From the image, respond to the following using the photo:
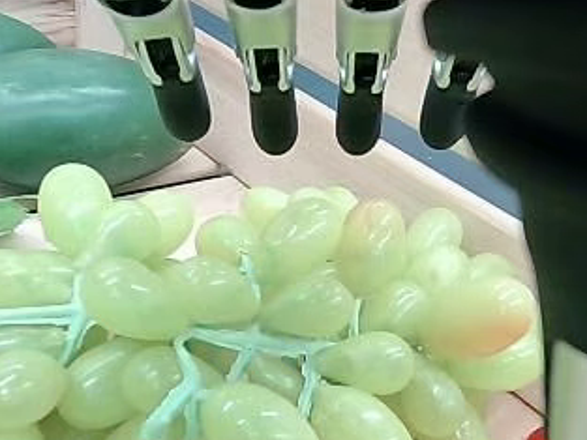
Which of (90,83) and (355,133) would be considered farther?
(90,83)

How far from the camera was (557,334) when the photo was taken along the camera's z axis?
67mm

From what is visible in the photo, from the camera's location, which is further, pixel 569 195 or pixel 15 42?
pixel 15 42

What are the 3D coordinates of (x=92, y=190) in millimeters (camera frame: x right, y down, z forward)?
(-67, -9, 207)

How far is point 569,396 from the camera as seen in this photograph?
6.7 cm

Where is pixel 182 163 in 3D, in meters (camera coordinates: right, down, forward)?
(-0.064, -0.031, 0.358)

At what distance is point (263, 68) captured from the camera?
0.165 metres

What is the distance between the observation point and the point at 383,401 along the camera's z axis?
0.602 ft

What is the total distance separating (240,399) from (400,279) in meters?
0.071

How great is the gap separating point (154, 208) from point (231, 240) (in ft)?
0.088

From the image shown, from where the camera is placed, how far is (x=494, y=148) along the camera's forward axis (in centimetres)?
6.4

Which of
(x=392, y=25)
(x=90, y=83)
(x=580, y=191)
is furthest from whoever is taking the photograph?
(x=90, y=83)

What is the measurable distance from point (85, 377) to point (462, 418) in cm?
11.5

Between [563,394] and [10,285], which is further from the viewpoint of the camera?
[10,285]

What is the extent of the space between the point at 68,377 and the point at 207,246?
6.3 centimetres

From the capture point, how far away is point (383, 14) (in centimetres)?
15.1

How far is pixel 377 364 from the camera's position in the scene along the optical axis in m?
0.170

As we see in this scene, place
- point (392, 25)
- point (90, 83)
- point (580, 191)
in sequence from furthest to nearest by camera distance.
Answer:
point (90, 83) > point (392, 25) > point (580, 191)

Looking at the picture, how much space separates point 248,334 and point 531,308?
0.087 meters

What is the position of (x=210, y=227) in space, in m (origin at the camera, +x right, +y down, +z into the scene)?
(-0.028, 0.003, 0.206)

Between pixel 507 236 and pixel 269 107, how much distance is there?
0.112m

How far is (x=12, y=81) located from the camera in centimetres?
28.2

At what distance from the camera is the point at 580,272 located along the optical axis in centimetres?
6.0
